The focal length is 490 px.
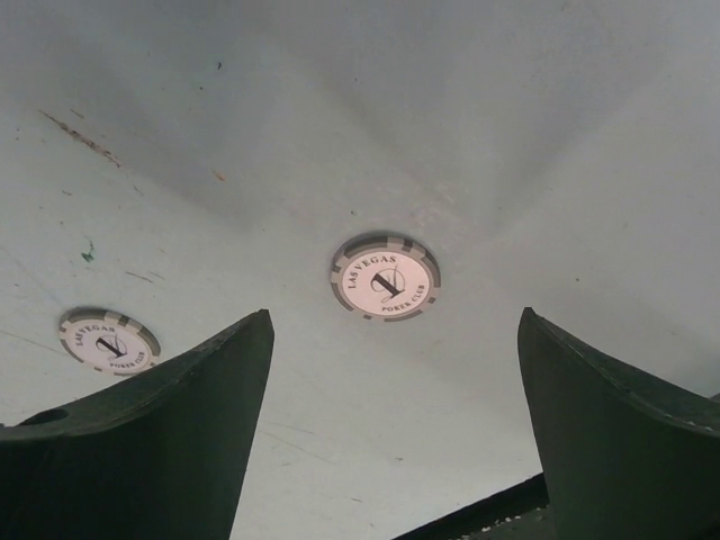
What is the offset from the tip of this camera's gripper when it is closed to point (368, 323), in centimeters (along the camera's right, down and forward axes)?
(-0.7, 0.5, 4.7)

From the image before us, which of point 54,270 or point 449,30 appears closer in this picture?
point 449,30

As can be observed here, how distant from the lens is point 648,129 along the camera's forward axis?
0.133 m

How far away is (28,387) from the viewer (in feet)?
0.794

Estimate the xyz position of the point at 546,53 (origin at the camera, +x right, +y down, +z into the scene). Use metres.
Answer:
(0.049, -0.057, 0.123)

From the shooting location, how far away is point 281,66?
0.132 m

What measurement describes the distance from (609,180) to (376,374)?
0.125 m

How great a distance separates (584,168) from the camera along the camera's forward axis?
0.469ft

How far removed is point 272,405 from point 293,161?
0.135 meters

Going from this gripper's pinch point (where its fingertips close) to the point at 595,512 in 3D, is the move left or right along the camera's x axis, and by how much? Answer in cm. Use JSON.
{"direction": "right", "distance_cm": 3.5}

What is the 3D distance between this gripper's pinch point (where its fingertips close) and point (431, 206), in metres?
0.041

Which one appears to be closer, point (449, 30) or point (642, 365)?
point (449, 30)

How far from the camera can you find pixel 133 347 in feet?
0.699

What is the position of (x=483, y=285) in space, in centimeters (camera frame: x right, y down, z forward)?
(4.6, 0.6, 17.8)

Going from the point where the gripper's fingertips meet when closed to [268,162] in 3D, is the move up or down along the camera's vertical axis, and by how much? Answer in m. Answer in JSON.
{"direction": "up", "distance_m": 0.050}

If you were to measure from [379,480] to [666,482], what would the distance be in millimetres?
239

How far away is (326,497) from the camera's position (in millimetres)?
302

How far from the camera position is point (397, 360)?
210mm

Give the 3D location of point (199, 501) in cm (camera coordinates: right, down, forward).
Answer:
(-3.1, 4.6, 9.8)

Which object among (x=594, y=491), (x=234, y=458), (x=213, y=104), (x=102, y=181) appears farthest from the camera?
(x=102, y=181)

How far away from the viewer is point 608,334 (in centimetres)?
19.1

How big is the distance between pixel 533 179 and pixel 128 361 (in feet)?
0.606

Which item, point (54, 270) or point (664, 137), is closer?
point (664, 137)

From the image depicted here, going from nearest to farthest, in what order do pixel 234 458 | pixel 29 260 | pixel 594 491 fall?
pixel 594 491, pixel 234 458, pixel 29 260

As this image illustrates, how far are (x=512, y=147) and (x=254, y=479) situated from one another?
24.5 cm

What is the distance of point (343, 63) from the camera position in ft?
0.426

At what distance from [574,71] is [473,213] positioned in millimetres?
51
